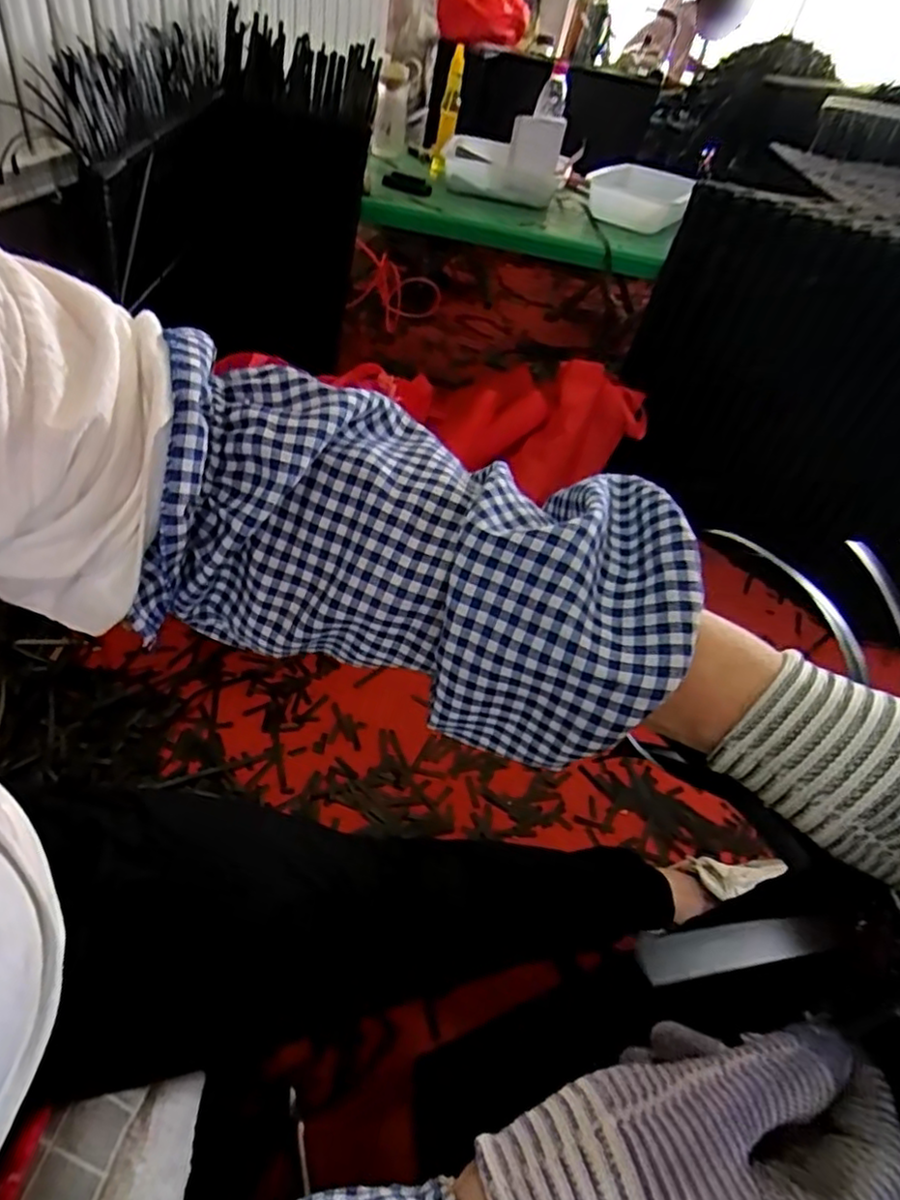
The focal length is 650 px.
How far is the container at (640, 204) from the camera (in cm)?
140.1
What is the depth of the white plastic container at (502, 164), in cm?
142.4
